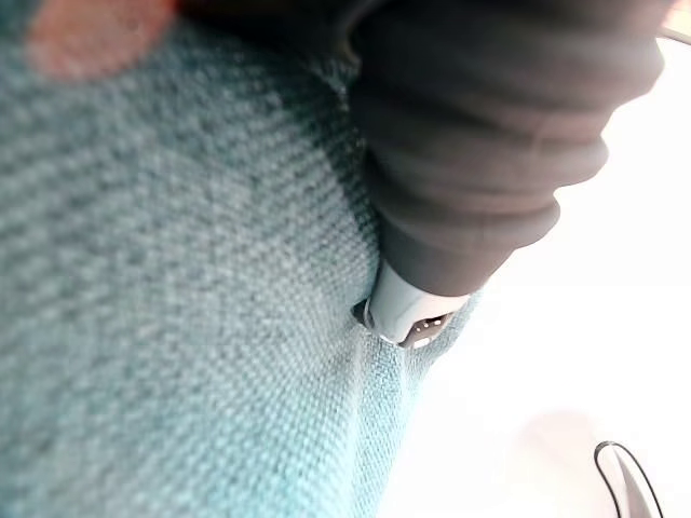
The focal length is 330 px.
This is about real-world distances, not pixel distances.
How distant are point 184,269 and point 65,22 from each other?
43 mm

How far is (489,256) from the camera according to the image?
7.7 centimetres

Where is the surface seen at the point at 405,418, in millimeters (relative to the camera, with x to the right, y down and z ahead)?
(21, 64, 139)

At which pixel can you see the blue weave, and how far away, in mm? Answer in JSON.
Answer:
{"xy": [163, 323], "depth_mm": 67}

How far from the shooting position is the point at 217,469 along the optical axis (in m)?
0.07

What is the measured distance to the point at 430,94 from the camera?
62mm

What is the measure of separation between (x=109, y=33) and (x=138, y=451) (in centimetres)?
7.4

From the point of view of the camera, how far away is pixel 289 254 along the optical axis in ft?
0.26

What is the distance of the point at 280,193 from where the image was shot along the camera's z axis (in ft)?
0.25

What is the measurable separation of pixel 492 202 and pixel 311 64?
52mm

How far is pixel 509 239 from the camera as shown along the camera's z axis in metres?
0.07

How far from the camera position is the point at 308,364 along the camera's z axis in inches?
3.71

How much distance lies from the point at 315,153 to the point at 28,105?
48 millimetres

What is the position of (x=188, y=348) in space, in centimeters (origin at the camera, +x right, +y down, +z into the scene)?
(-3.5, 1.7, 7.0)

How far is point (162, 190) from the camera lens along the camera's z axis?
0.07m
